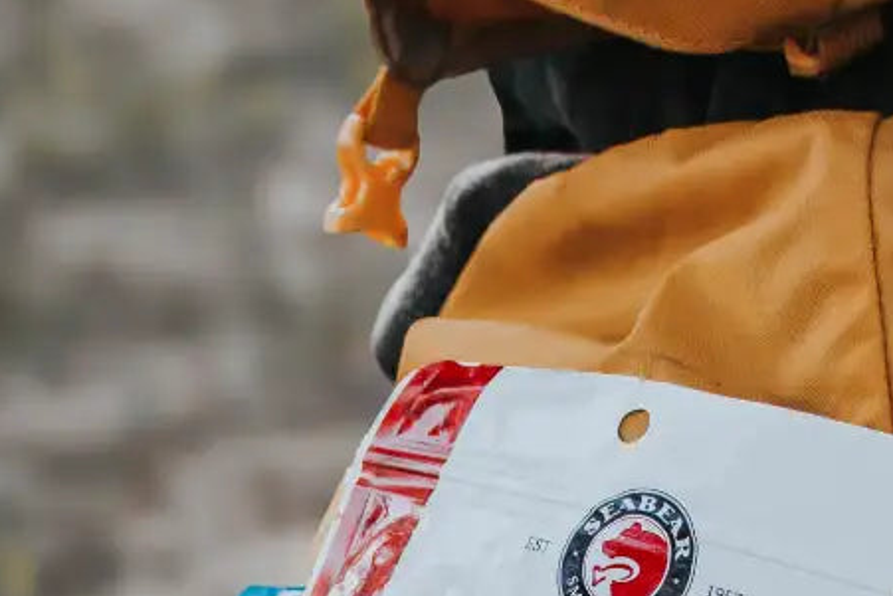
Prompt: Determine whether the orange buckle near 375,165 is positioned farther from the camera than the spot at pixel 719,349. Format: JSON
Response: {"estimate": true}

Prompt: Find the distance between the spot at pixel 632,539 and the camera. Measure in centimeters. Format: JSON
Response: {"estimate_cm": 70.3}

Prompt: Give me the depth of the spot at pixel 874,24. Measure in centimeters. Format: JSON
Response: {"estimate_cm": 74.3}

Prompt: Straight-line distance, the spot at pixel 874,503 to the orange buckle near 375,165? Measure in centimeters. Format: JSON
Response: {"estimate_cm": 23.9}

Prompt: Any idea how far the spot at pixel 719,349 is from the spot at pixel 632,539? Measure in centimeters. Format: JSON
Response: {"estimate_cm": 5.2}

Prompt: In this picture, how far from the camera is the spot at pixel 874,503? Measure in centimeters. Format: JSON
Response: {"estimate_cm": 68.8}

